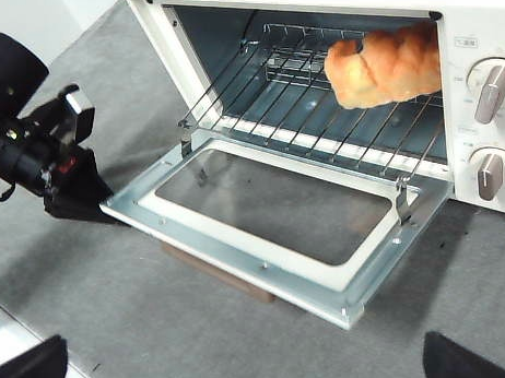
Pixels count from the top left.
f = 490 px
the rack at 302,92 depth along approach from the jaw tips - 16.6 in
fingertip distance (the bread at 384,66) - 11.9 in
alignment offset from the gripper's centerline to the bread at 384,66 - right 4.0 in; up 2.1 in
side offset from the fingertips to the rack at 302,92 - right 2.3 in
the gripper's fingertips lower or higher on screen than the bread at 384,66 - lower
